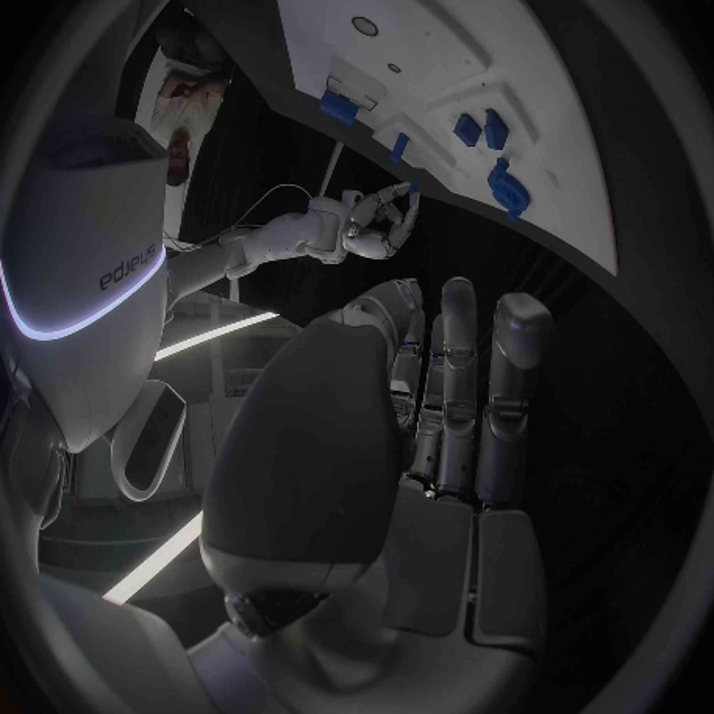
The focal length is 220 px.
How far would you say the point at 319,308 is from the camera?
176.6 centimetres

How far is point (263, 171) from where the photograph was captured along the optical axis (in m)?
1.144

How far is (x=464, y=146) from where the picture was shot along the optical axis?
197 millimetres

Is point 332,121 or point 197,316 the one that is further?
point 197,316

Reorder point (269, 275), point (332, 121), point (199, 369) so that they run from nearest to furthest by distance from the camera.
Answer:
point (332, 121), point (269, 275), point (199, 369)

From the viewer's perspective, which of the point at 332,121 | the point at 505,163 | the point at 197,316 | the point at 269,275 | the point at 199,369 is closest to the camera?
the point at 505,163

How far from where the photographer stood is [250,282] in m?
1.590

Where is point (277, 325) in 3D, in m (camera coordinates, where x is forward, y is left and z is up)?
(2.805, 1.105, 0.347)

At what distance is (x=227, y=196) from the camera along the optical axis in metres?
1.193

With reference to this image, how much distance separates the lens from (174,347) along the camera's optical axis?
1.496 meters

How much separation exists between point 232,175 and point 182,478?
7.207 ft

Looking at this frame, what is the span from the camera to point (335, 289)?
5.374ft

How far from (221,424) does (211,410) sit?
0.463 feet

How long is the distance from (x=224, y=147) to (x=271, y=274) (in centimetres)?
86.8

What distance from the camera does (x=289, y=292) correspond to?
170.1 centimetres

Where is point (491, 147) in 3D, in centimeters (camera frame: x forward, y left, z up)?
(12.3, -11.2, 14.2)

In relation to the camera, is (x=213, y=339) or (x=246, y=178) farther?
(x=213, y=339)

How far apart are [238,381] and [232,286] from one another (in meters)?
0.877

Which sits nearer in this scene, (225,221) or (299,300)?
(225,221)

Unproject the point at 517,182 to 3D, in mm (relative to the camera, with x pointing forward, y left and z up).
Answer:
(176, -193, 170)

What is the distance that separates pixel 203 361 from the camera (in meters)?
1.922

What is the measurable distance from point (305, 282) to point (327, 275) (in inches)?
7.32

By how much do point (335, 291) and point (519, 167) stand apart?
1.548m
